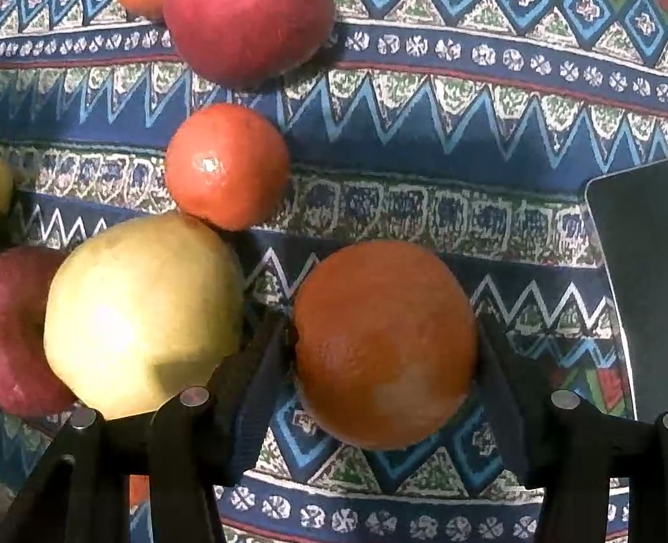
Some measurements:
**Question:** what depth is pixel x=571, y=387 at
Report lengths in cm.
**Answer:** 13.6 centimetres

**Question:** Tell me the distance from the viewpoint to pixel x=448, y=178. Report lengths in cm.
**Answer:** 15.2 centimetres

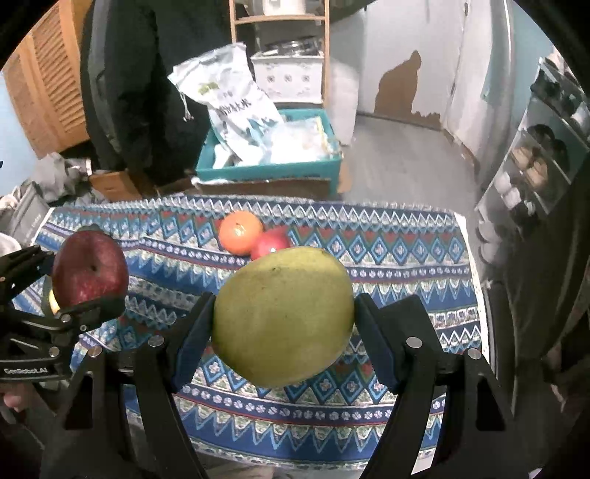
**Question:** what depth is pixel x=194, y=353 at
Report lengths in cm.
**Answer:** 7.8 centimetres

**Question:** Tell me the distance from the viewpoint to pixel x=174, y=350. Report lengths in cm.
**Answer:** 6.7 centimetres

